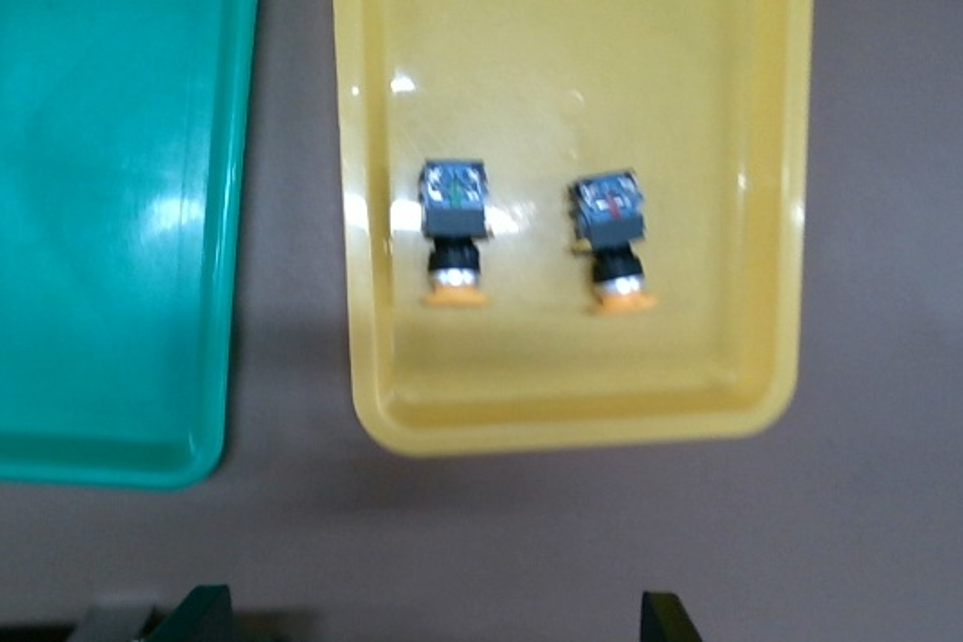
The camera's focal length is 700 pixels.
**Which side should I shove the green tray near (x=81, y=47) from, right or left, so it slides out of the frame across the more distant side edge?
[A] left
[B] right**
[A] left

**Would a gripper entering from the left border of the photo reach the green tray near (x=81, y=47) sooner than one entering from the right border?
[A] yes
[B] no**
[A] yes

